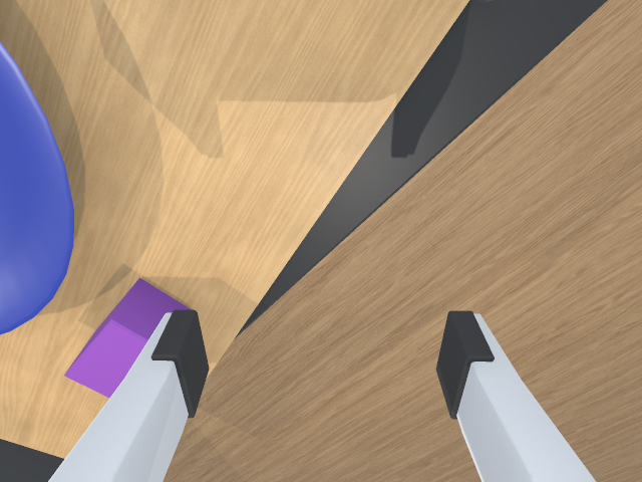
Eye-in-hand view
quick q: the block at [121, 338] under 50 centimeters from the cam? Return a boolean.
True

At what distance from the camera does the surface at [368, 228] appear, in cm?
Roughly 90.3 centimeters.

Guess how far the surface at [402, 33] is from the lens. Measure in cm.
The camera is 15.7 centimeters from the surface at [402, 33].

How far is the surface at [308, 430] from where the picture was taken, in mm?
Depth: 1302 millimeters.

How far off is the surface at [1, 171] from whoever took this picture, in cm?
About 18.6 centimeters.

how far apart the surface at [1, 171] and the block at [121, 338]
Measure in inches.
My estimate is 3.8 inches.

